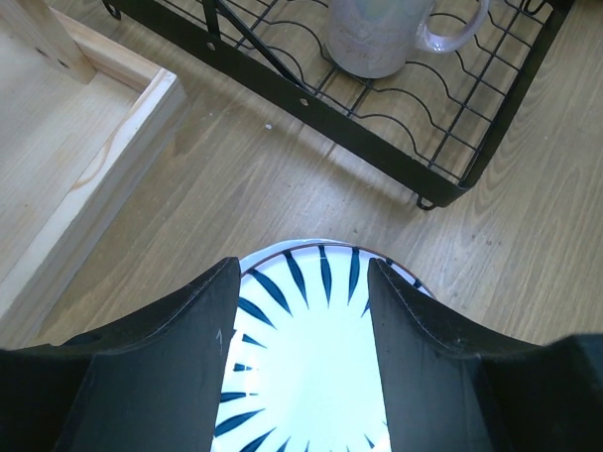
1. which is farther from the gripper fingertips, the plate seen at (302, 383) or the rack seen at (428, 124)?
the rack
2. If the mug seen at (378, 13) stays put, must the gripper move to the right to align with it? Return a boolean.
true
3. For reaching the mug, does the rack seen at (428, 124) go up or down in the picture?
up
4. Is it true that advancing the gripper 10 centimetres would make its fingertips overshoot the mug? Return a boolean.
false
